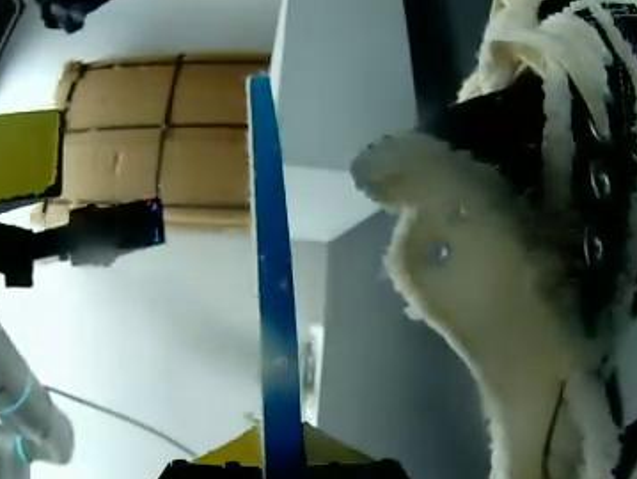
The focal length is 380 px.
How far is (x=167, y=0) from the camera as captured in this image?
1641 mm

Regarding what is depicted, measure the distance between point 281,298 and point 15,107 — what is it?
2226 mm

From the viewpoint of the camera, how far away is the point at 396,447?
0.321m

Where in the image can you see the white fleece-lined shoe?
(588, 281)

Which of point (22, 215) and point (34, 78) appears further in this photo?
point (34, 78)

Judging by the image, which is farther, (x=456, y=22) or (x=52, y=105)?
(x=52, y=105)

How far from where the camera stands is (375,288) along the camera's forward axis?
1.463 ft

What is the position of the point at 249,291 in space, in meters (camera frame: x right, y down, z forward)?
(-0.277, 0.208, 1.475)

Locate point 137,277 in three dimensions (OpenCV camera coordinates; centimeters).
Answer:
(-74.2, 14.2, 141.1)

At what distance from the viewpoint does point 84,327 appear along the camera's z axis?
4.366 ft

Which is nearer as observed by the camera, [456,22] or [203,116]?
[456,22]

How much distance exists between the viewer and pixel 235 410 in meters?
1.386

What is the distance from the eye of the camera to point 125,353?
134.6 centimetres

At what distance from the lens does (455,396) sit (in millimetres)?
247

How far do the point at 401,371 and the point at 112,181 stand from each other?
1401 mm

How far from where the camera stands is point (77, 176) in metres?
1.325

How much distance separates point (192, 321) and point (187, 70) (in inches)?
43.18

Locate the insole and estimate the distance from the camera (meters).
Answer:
[281, 407], 0.076 meters

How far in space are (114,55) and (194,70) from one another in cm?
52.8
